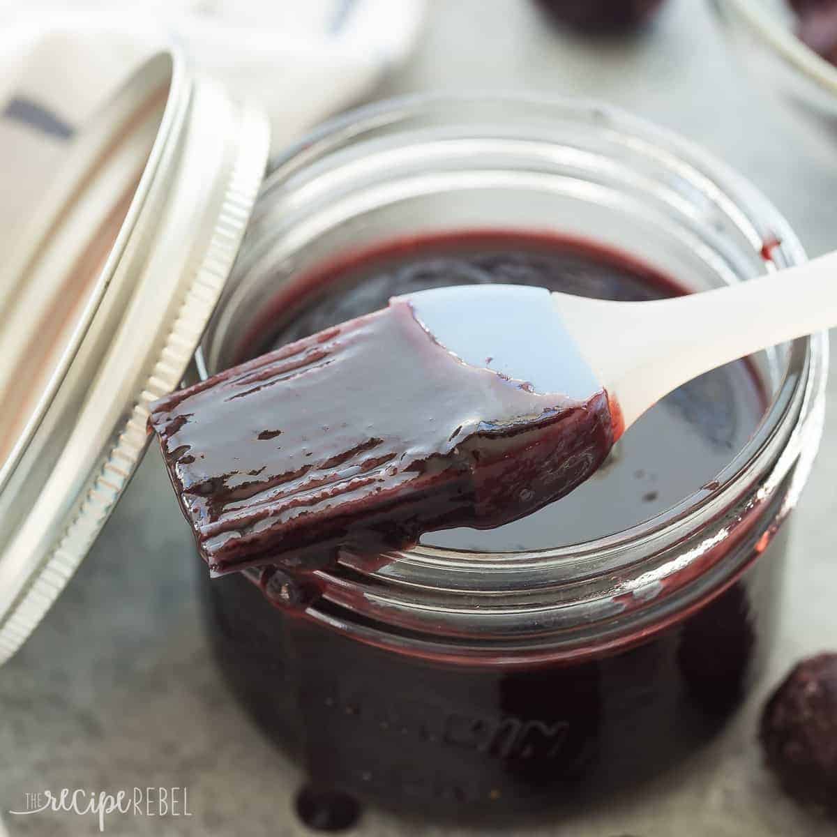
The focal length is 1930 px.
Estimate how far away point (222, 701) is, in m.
0.307
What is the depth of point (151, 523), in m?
0.326
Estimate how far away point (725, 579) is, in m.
0.263
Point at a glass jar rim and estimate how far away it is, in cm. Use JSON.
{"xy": [648, 534], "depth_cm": 24.8}
